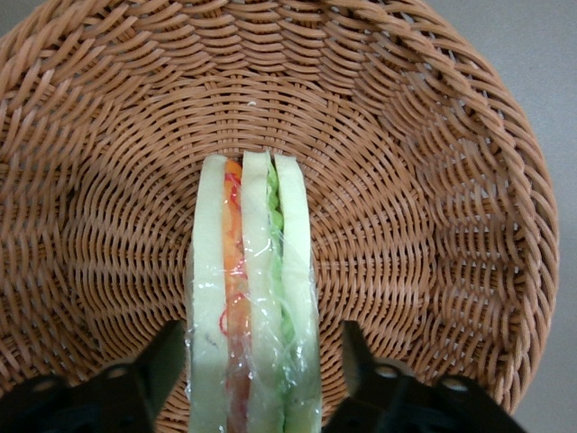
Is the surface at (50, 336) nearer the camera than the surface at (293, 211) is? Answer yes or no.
no
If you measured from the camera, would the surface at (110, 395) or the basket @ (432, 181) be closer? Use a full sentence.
Of the surface at (110, 395) and the basket @ (432, 181), the shallower in depth is the surface at (110, 395).
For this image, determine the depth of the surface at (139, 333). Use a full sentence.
Relative to the camera, the surface at (139, 333) sits at a depth of 211 mm.
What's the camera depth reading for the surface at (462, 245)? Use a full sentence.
The camera sees the surface at (462, 245) at a depth of 181 mm.
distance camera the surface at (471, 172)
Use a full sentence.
Relative to the camera, the surface at (471, 172) sits at a depth of 161 mm.
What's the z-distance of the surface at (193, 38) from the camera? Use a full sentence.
In this image, the depth of the surface at (193, 38) is roughly 162 mm.
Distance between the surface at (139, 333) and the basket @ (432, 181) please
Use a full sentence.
Measured point to point, the surface at (139, 333) and the basket @ (432, 181) are 190 mm apart.
